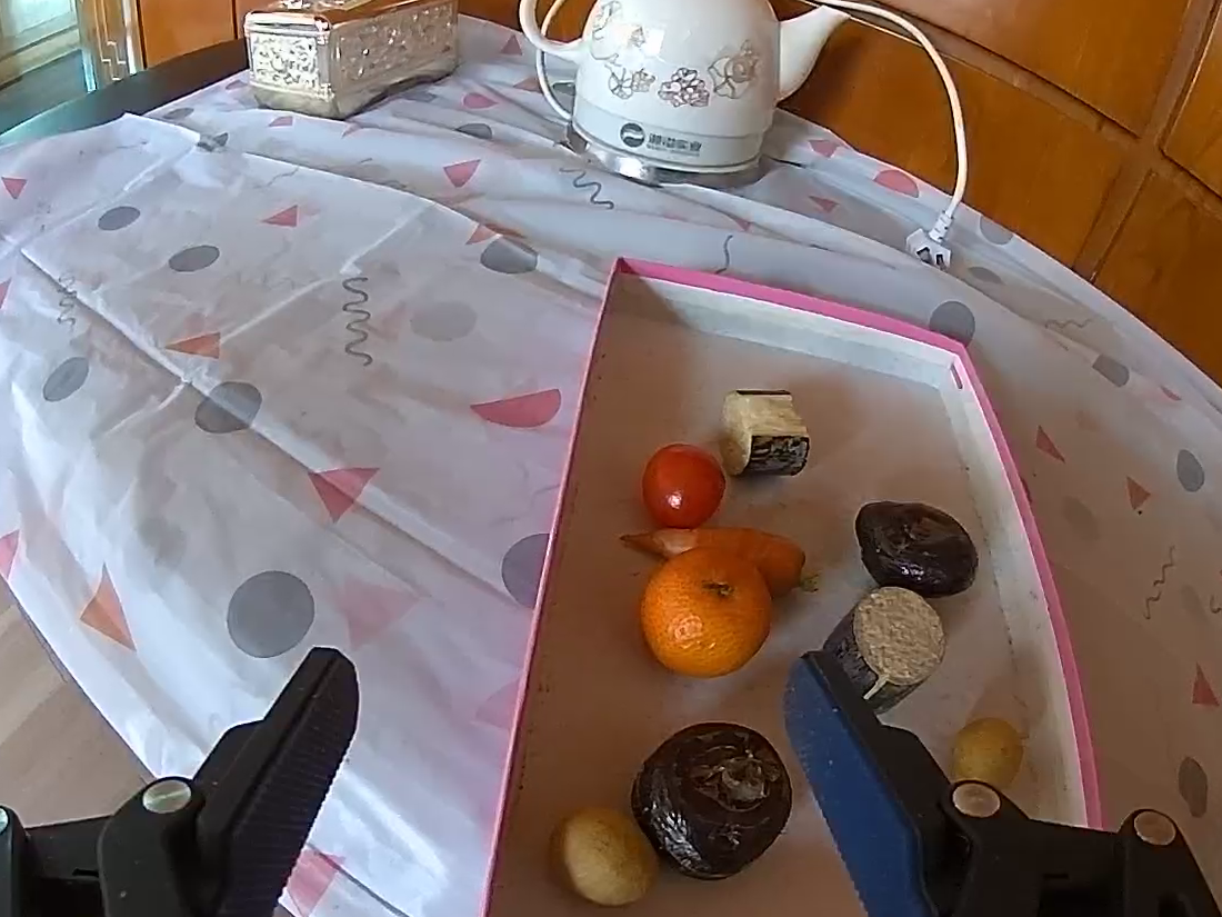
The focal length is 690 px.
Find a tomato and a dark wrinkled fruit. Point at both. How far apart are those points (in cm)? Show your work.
Tomato: pixel (682, 477), depth ≈ 23.4 cm
Dark wrinkled fruit: pixel (713, 794), depth ≈ 16.0 cm
Offset across the image ≈ 8.1 cm
Depth offset = 23.4 - 16.0 = 7.4 cm
Distance = √(offset across the image² + depth offset²) = √(8.1² + 7.4²) = 11.0 cm
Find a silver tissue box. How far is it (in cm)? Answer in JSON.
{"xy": [324, 51], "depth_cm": 44.2}
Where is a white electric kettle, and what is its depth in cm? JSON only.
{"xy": [688, 61], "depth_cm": 38.5}
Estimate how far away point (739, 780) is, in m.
0.16
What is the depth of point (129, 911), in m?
0.05
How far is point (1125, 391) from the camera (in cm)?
34.6
